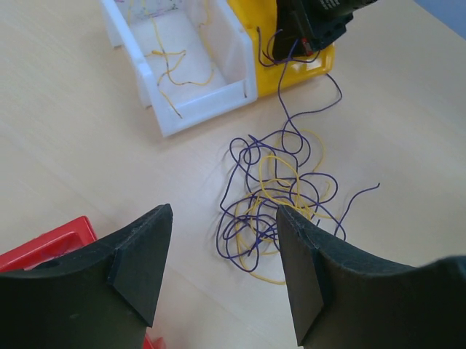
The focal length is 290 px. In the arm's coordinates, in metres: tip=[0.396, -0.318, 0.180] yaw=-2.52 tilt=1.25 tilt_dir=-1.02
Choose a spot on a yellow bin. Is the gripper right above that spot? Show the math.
Yellow bin: at (255, 14)
Where the gripper would land: (200, 247)
Offset right in the image ≈ 0.047 m
Offset up in the image ≈ 0.253 m
Image right, in the arm's axes = (cos(yaw), sin(yaw)) = (cos(-2.52), sin(-2.52)) = (-0.813, -0.582)
Image up, in the arm's axes = (-sin(yaw), cos(yaw)) = (0.582, -0.813)
Move = offset right × image right + offset up × image up = 0.047 × (-0.813, -0.582) + 0.253 × (0.582, -0.813) = (0.109, -0.233) m
New position = tip + move = (0.396, -0.318) + (0.109, -0.233) = (0.505, -0.551) m
Length of the move = √(0.109² + (-0.233)²) = 0.257 m
Lined up (within 0.02 m)? 0.257 ≥ 0.02, so no
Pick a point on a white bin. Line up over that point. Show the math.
White bin: at (231, 89)
Where the gripper would land: (200, 247)
Offset right in the image ≈ 0.025 m
Offset up in the image ≈ 0.168 m
Image right, in the arm's axes = (cos(yaw), sin(yaw)) = (cos(-2.52), sin(-2.52)) = (-0.813, -0.582)
Image up, in the arm's axes = (-sin(yaw), cos(yaw)) = (0.582, -0.813)
Move = offset right × image right + offset up × image up = 0.025 × (-0.813, -0.582) + 0.168 × (0.582, -0.813) = (0.077, -0.151) m
New position = tip + move = (0.396, -0.318) + (0.077, -0.151) = (0.473, -0.469) m
Length of the move = √(0.077² + (-0.151)²) = 0.169 m
Lined up before the move (within 0.02 m)? 0.169 ≥ 0.02, so no
